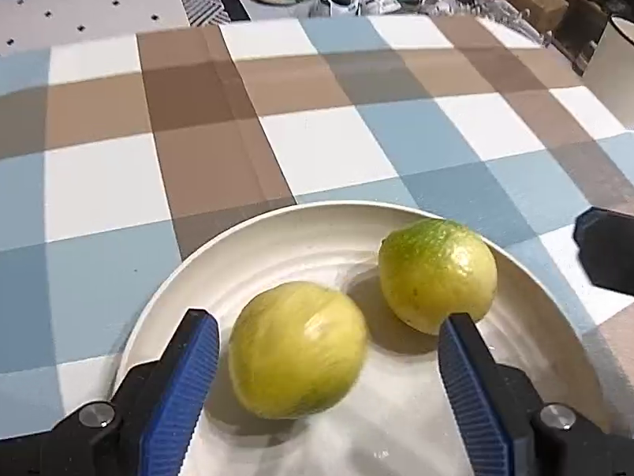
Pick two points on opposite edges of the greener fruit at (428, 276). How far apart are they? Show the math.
Actual span ≈ 5.8 cm
Endpoints: (381, 294), (493, 253)
Apparent span = √((493 - 381)² + (294 - 253)²) = 119 px
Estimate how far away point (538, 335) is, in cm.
24.0
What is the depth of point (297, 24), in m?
0.442
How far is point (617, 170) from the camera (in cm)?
39.5
